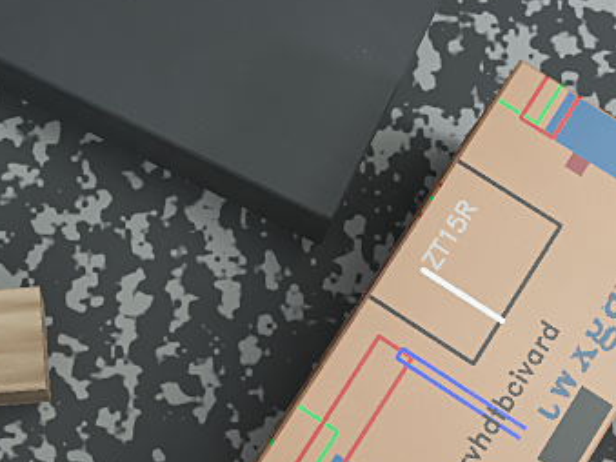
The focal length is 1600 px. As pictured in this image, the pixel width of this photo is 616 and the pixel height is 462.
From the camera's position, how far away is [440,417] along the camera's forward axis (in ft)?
1.256

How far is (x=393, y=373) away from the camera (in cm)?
38.4

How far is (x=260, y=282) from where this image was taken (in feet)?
1.507

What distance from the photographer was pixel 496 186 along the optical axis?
39.7cm

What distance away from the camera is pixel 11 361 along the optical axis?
1.374 ft

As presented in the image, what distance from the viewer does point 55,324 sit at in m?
0.450

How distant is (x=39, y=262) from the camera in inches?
17.87
